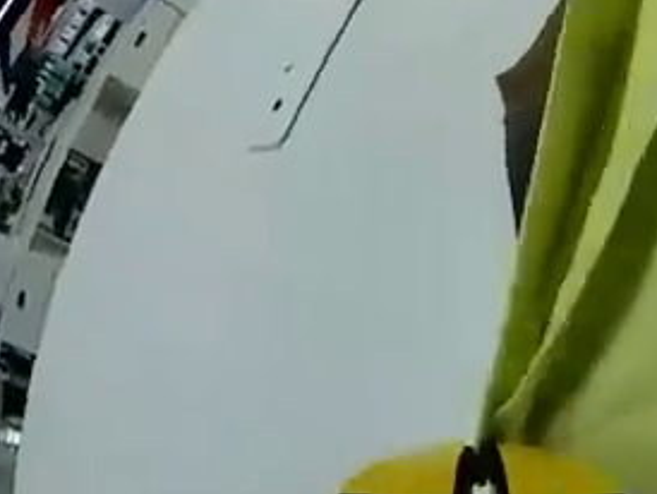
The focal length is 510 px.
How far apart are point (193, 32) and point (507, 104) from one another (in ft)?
2.15

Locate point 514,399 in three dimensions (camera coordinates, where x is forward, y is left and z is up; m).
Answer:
(0.120, -0.046, -0.040)

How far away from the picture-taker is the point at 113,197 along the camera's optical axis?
0.63 meters

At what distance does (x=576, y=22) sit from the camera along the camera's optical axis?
0.466ft

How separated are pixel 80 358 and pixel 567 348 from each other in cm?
52.2

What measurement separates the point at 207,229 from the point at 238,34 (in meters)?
0.26

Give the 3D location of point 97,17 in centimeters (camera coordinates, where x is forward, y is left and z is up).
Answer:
(531.8, 304.6, 266.1)

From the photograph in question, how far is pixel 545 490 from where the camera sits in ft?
0.27

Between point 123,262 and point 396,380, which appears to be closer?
point 396,380

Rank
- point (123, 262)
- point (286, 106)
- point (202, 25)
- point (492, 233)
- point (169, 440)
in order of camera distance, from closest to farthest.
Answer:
point (492, 233), point (169, 440), point (286, 106), point (123, 262), point (202, 25)

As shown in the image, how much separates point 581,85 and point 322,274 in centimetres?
13.5

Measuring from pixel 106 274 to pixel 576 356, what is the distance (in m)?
0.51

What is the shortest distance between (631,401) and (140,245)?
0.43 metres

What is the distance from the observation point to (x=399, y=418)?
6.52 inches

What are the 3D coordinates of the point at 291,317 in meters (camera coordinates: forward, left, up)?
(0.232, 0.018, -0.032)

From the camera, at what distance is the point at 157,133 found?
1.906 feet

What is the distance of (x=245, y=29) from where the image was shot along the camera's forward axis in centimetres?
48.7

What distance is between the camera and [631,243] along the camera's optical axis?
0.389 ft

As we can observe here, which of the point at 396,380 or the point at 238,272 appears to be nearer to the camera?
the point at 396,380

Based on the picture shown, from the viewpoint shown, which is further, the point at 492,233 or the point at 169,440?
the point at 169,440

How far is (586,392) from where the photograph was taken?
115 mm

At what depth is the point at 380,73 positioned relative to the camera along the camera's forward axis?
25.9 centimetres

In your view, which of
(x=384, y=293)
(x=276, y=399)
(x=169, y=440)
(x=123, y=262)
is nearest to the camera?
(x=384, y=293)
